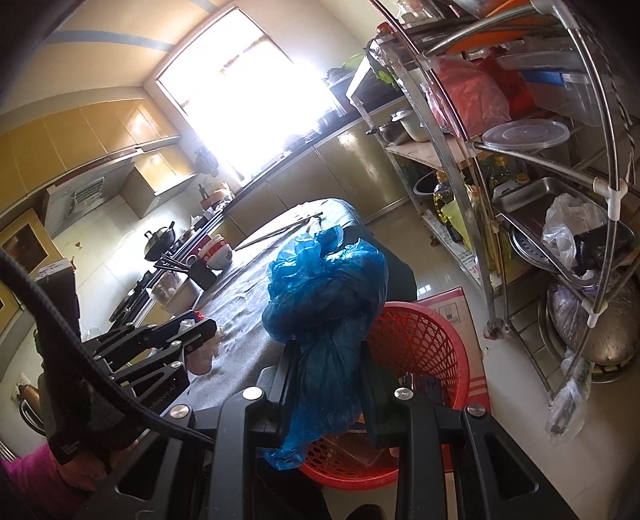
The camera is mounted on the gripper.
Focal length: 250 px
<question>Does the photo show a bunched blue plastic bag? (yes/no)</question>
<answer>yes</answer>
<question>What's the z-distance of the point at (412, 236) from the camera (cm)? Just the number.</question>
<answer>137.7</answer>
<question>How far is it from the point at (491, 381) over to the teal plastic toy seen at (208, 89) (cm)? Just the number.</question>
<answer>teal plastic toy not found</answer>
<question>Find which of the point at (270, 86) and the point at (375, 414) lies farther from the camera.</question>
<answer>point at (270, 86)</answer>
